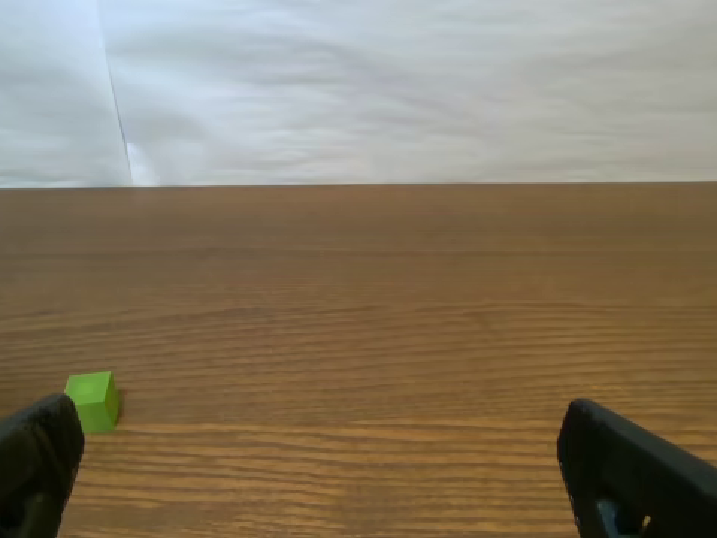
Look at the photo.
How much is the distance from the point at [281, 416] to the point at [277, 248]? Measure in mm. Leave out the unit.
213
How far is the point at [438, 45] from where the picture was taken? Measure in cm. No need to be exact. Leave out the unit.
55
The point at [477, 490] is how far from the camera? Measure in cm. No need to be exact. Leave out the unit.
27
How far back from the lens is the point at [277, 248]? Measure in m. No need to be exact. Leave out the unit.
0.49
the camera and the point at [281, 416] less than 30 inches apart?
Yep.
